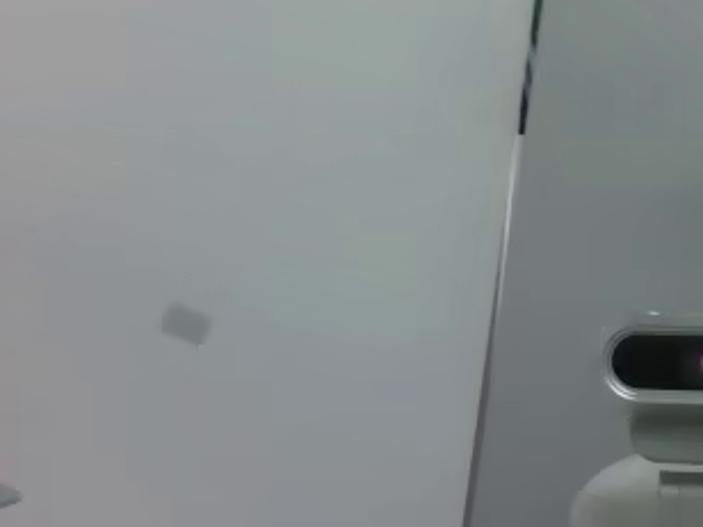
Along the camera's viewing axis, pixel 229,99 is eight hundred thirty-six millimetres out.
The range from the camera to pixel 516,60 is eight hundred thirty-four millimetres.
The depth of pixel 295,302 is eight hundred thirty-one millimetres.
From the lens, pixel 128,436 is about eight hundred twenty-nine millimetres away.
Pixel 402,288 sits eight hundred thirty millimetres from the camera.
